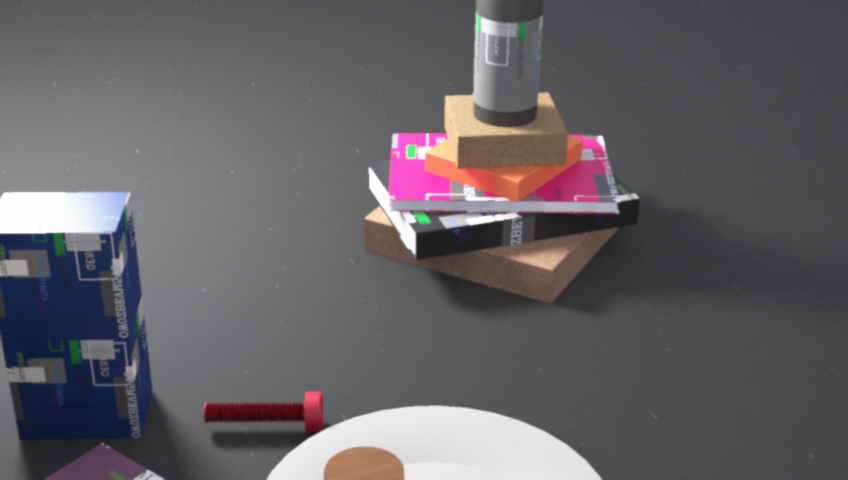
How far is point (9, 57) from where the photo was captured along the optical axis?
1.661 metres

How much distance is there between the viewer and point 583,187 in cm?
118.8

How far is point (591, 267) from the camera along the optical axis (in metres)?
1.211

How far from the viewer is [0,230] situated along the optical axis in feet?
2.939

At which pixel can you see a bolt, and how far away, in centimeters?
(270, 412), 98.0 centimeters

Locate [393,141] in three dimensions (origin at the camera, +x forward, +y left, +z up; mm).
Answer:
(1272, 30, 96)

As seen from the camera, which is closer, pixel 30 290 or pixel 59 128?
pixel 30 290

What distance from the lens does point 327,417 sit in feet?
3.305

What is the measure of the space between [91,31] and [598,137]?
0.792 m

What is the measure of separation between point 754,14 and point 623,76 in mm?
319

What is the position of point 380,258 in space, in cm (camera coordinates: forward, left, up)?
(122.2, 4.1, -1.7)

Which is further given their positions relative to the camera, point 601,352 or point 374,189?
point 374,189

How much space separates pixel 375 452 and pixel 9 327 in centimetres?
51.8

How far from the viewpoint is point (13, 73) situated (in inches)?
63.54

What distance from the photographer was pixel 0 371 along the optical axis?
1.057 metres

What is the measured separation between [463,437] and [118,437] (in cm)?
26.0

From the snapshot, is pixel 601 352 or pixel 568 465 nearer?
pixel 568 465

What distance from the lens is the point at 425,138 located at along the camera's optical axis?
50.33 inches
